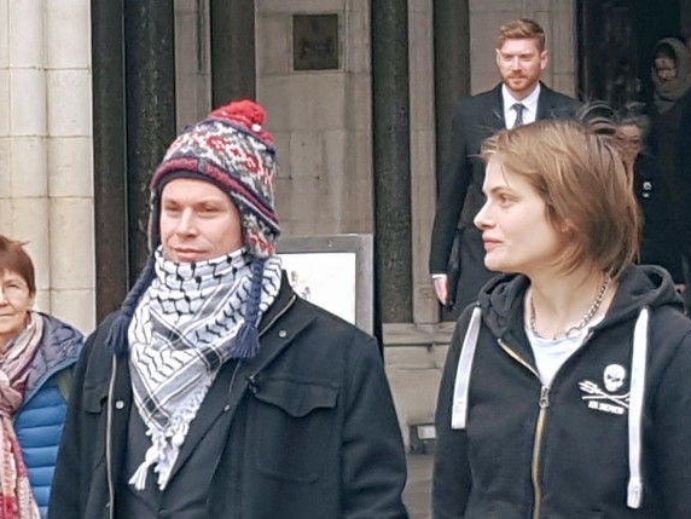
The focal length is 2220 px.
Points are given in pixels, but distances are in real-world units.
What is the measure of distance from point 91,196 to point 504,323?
5.92 meters

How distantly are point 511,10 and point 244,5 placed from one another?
6.19 feet

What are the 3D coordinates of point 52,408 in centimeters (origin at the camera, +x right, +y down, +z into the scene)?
(-82, 41, 619)

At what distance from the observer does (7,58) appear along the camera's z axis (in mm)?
9802

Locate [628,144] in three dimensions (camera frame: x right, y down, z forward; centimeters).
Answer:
(56, -23, 436)

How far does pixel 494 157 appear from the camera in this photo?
4176 millimetres

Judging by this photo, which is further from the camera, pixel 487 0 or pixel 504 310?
pixel 487 0

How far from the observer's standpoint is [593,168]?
406 cm

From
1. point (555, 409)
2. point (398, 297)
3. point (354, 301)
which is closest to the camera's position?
point (555, 409)

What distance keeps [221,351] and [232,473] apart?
24 cm

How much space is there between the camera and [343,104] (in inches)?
507

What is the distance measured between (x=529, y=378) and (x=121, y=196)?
25.3 ft

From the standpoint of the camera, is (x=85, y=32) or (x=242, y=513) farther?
(x=85, y=32)

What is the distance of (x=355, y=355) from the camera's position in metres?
4.46

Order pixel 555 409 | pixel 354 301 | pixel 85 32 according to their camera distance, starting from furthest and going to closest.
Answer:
pixel 85 32 → pixel 354 301 → pixel 555 409

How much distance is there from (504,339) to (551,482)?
0.29 meters

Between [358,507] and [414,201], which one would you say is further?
[414,201]

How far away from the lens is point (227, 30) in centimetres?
1169

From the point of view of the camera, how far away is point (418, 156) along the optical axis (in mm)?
12798

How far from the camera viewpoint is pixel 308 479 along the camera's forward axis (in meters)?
4.37

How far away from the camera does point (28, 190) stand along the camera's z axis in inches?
385

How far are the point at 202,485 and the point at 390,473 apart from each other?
14.6 inches

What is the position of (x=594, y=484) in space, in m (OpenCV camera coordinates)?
(0.45, 0.40, 3.99)
